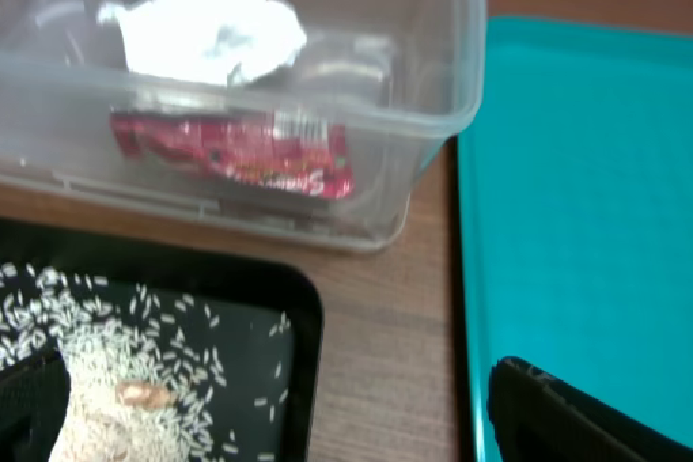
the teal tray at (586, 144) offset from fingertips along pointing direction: 216 mm.
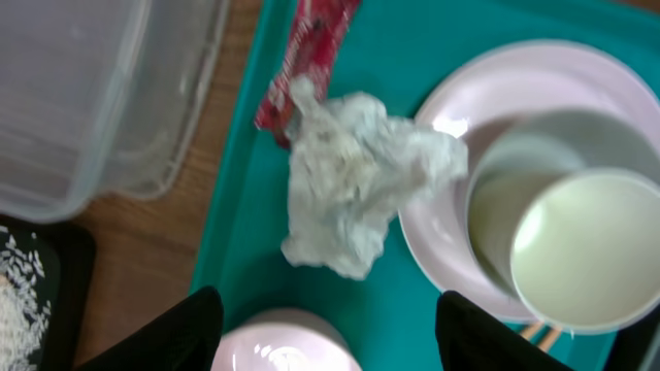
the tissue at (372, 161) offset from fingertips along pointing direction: 117 mm.
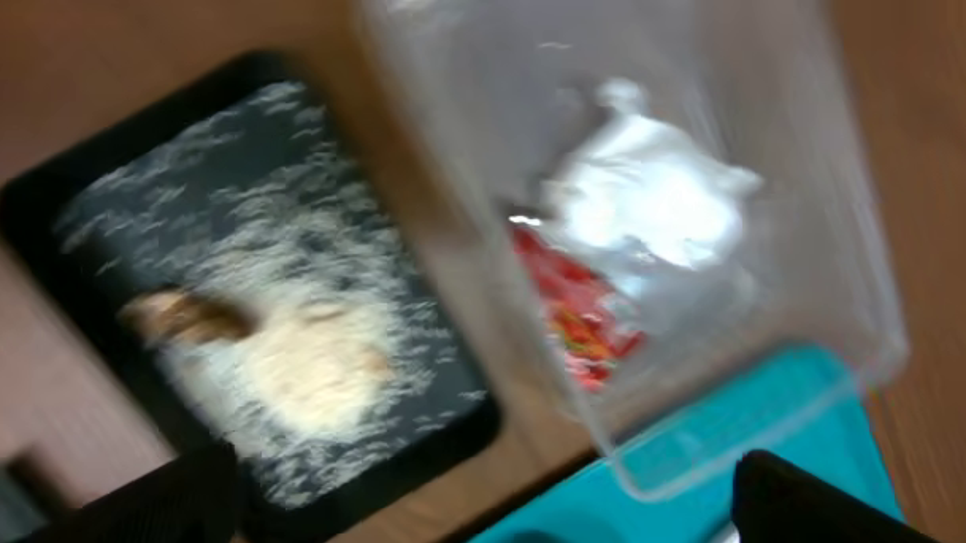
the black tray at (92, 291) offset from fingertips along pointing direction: 205 mm.
